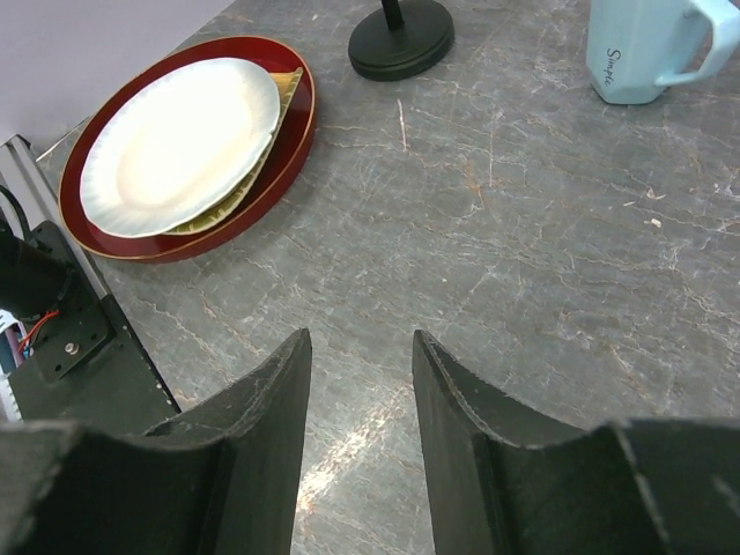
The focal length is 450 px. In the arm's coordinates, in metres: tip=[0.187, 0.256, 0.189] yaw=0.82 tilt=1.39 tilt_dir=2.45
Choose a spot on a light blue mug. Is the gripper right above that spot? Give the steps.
Light blue mug: pixel (643, 41)
Going straight down, the gripper lands at: (435, 437)
Gap right in the image ≈ 0.172 m
Gap up in the image ≈ 0.237 m
Image right, in the arm's axes = (cos(yaw), sin(yaw)) = (cos(0.82), sin(0.82)) = (0.682, 0.731)
Image up, in the arm's axes = (-sin(yaw), cos(yaw)) = (-0.731, 0.682)
Move = gap right × image right + gap up × image up = 0.172 × (0.682, 0.731) + 0.237 × (-0.731, 0.682) = (-0.056, 0.287) m
New position = tip + move = (0.187, 0.256) + (-0.056, 0.287) = (0.131, 0.543) m
Length of the move = √((-0.056)² + 0.287²) = 0.292 m
Lined up (within 0.02 m)? 0.292 ≥ 0.02, so no
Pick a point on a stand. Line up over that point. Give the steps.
Stand: pixel (397, 43)
Going straight down, the gripper lands at: (435, 437)
Gap right in the image ≈ -0.006 m
Gap up in the image ≈ 0.380 m
Image right, in the arm's axes = (cos(yaw), sin(yaw)) = (cos(0.82), sin(0.82)) = (0.682, 0.731)
Image up, in the arm's axes = (-sin(yaw), cos(yaw)) = (-0.731, 0.682)
Move = gap right × image right + gap up × image up = -0.006 × (0.682, 0.731) + 0.380 × (-0.731, 0.682) = (-0.282, 0.255) m
New position = tip + move = (0.187, 0.256) + (-0.282, 0.255) = (-0.095, 0.511) m
Length of the move = √((-0.282)² + 0.255²) = 0.380 m
Lined up already (within 0.02 m)? 0.380 ≥ 0.02, so no
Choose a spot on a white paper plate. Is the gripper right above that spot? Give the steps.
White paper plate: pixel (180, 143)
Going straight down, the gripper lands at: (435, 437)
Gap right in the image ≈ -0.227 m
Gap up in the image ≈ 0.285 m
Image right, in the arm's axes = (cos(yaw), sin(yaw)) = (cos(0.82), sin(0.82)) = (0.682, 0.731)
Image up, in the arm's axes = (-sin(yaw), cos(yaw)) = (-0.731, 0.682)
Move = gap right × image right + gap up × image up = -0.227 × (0.682, 0.731) + 0.285 × (-0.731, 0.682) = (-0.363, 0.028) m
New position = tip + move = (0.187, 0.256) + (-0.363, 0.028) = (-0.176, 0.284) m
Length of the move = √((-0.363)² + 0.028²) = 0.364 m
Lined up (within 0.02 m)? 0.364 ≥ 0.02, so no
